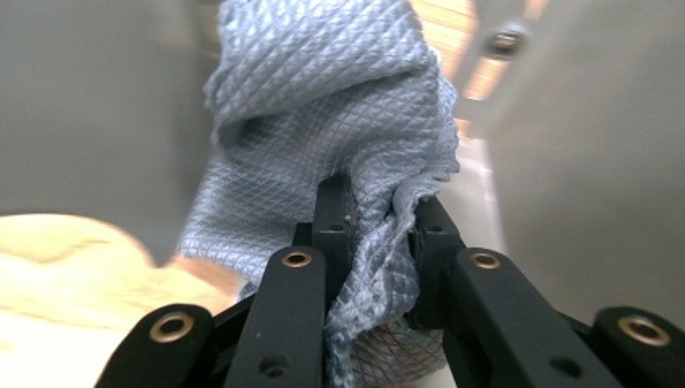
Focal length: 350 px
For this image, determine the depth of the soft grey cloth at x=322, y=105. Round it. around 9 centimeters
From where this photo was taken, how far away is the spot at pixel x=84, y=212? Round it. around 11 centimeters
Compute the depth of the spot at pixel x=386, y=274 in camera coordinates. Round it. around 8 centimeters
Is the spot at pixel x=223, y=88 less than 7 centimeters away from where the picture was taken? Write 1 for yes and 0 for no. 0
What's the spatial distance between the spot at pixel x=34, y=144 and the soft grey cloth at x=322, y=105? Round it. around 11 centimeters
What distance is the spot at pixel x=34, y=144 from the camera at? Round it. around 13 centimeters
